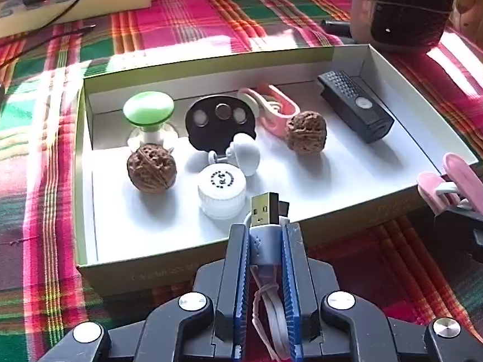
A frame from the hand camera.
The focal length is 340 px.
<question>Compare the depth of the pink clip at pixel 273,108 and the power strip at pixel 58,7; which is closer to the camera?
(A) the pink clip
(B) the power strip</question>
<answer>(A) the pink clip</answer>
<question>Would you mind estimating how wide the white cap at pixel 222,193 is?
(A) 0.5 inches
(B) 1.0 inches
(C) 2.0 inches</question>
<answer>(B) 1.0 inches</answer>
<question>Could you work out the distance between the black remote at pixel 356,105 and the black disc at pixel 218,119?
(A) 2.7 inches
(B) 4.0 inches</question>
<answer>(B) 4.0 inches</answer>
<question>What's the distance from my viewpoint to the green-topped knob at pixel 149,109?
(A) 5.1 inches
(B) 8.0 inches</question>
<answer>(B) 8.0 inches</answer>
